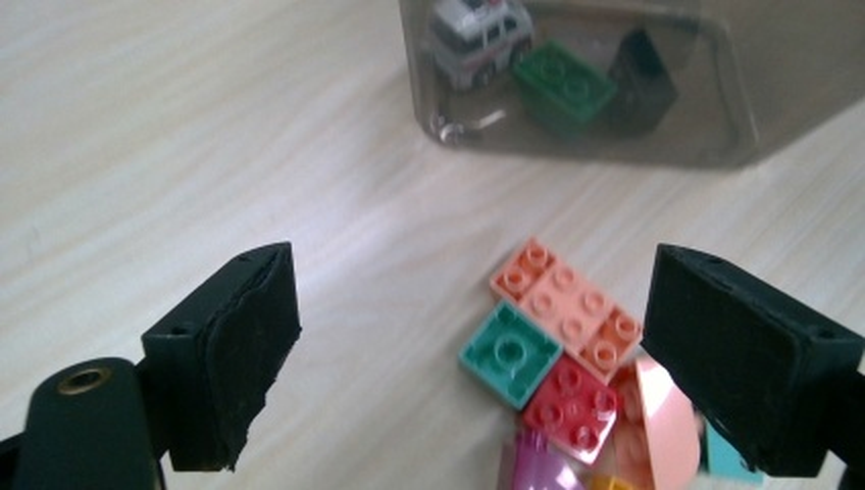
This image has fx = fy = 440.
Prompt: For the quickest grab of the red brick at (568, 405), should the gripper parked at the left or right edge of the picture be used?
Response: right

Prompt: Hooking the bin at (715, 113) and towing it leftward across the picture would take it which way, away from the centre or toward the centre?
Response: toward the centre

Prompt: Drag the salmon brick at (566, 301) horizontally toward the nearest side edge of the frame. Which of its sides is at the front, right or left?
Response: right

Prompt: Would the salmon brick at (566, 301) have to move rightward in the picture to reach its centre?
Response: no

